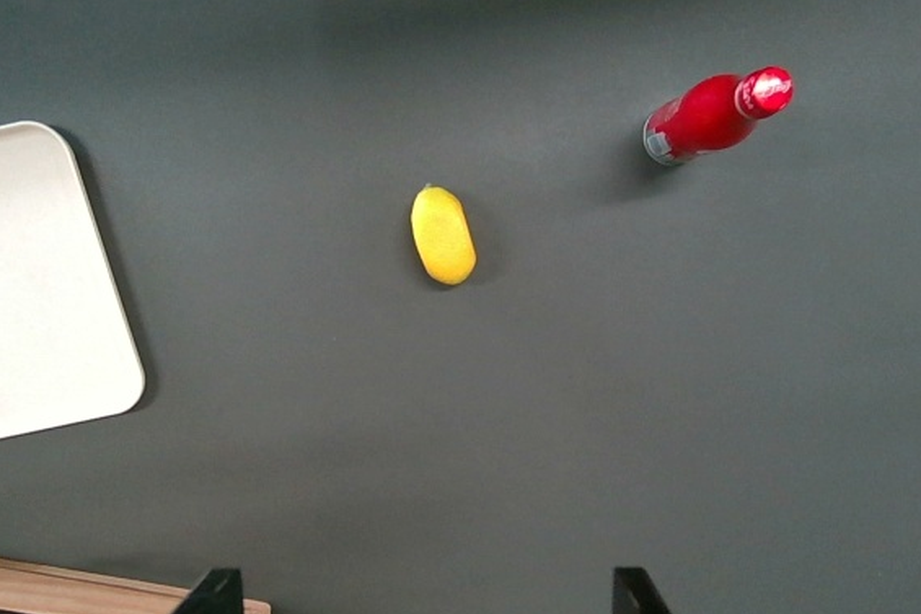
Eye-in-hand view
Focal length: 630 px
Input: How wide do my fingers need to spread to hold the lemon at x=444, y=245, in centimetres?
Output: 4.6
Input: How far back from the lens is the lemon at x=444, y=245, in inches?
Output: 20.7
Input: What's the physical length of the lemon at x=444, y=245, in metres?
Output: 0.086
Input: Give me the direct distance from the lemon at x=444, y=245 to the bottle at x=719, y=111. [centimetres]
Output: 22.8
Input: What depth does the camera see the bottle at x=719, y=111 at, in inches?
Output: 16.4
